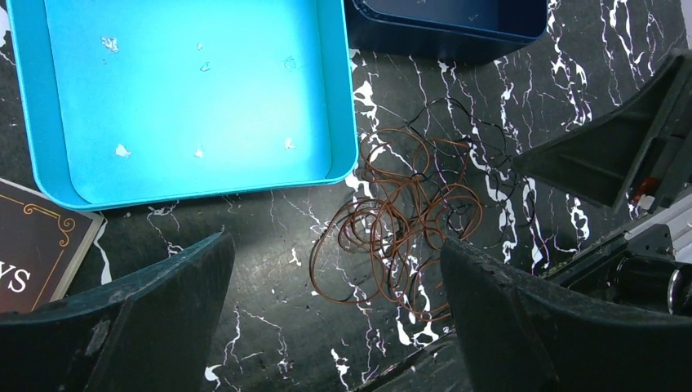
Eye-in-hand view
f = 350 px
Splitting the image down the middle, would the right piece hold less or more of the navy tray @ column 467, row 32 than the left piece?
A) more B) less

A

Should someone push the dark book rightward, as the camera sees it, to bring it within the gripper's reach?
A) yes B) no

A

